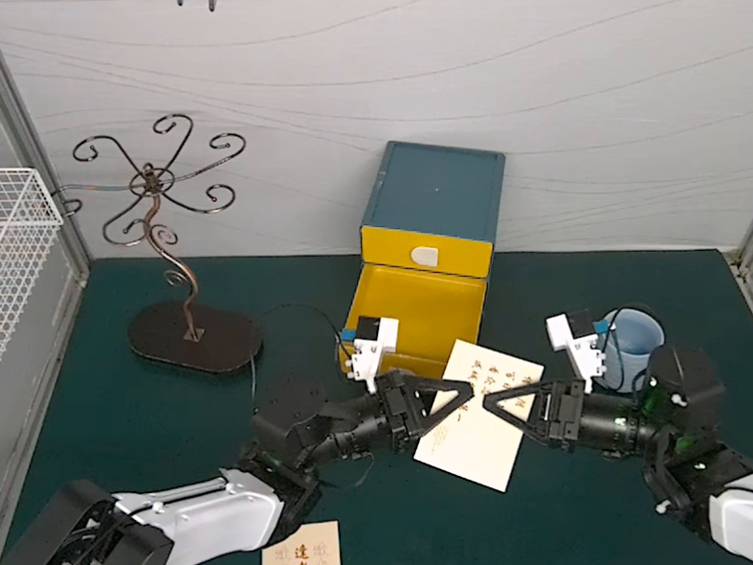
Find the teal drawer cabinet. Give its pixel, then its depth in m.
(427, 189), 1.027 m
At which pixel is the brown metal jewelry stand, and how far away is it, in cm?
(196, 336), 111.2 cm
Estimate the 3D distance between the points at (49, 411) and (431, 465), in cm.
63.0
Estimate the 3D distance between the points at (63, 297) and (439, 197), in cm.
68.2
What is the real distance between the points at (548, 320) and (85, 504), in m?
0.481
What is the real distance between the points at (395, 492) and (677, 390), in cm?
29.6
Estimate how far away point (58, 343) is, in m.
1.184
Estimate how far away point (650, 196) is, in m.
1.175
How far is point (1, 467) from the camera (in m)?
1.025
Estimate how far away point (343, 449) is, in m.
0.716
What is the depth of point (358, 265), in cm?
102.6
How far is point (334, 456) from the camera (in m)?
0.710
